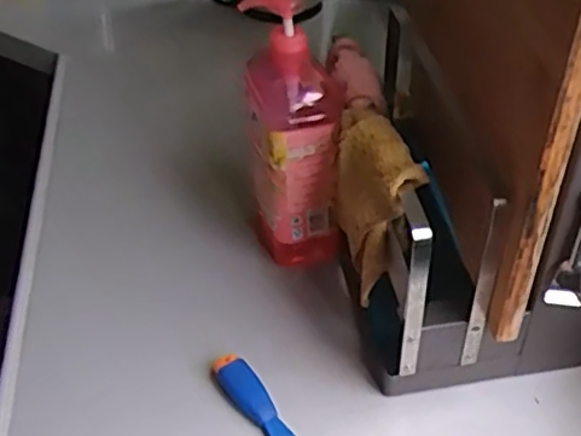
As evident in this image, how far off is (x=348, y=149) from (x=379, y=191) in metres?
0.08

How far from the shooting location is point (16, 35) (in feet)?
4.82

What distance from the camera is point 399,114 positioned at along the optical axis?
0.90 metres

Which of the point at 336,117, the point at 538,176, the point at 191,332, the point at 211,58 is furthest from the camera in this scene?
the point at 211,58

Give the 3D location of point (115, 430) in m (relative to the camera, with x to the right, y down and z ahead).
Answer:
(-0.321, 0.395, 1.367)

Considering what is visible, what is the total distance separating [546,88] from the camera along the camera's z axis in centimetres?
45.2

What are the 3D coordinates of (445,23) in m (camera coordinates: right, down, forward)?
(0.158, -0.196, 0.741)

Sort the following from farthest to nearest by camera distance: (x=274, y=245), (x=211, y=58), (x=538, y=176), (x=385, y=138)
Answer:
1. (x=211, y=58)
2. (x=274, y=245)
3. (x=385, y=138)
4. (x=538, y=176)

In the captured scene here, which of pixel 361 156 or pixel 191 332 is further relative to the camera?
pixel 191 332

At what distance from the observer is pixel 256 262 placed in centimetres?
129.2

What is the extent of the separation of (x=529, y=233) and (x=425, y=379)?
0.685ft

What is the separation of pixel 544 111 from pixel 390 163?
159 millimetres

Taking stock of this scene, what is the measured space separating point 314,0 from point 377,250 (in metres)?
0.76

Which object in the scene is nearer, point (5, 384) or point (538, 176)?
point (538, 176)

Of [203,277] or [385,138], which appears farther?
[203,277]

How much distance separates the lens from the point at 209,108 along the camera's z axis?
1555 mm

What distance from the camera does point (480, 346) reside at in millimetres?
638

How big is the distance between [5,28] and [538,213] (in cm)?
125.2

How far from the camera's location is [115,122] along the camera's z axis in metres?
1.56

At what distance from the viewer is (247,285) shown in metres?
1.32

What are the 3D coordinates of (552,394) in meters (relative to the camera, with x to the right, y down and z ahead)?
(0.255, 0.171, 0.669)

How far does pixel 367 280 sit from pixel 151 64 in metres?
0.98

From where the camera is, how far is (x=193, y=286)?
4.529ft
